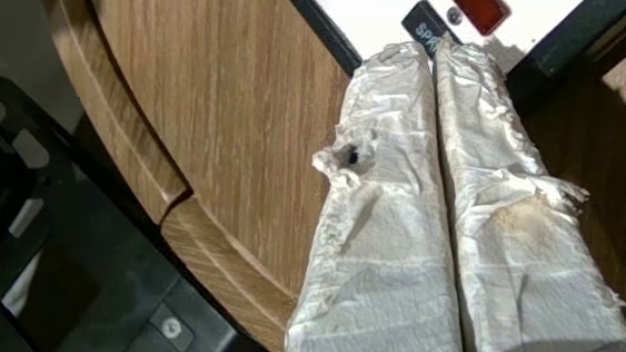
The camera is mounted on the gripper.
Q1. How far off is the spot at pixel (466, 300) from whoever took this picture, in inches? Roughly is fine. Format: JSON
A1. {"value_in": 3}

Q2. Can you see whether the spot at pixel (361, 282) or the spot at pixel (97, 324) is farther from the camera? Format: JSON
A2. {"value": "spot at pixel (97, 324)"}

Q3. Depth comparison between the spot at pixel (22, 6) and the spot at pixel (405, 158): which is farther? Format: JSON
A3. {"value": "spot at pixel (22, 6)"}

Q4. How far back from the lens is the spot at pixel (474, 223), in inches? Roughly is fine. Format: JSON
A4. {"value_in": 3}

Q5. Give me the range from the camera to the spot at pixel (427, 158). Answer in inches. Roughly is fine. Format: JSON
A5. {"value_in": 4}

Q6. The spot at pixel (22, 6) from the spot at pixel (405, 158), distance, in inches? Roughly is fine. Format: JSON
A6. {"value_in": 21}

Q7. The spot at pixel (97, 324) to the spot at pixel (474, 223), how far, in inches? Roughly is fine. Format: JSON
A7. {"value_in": 16}

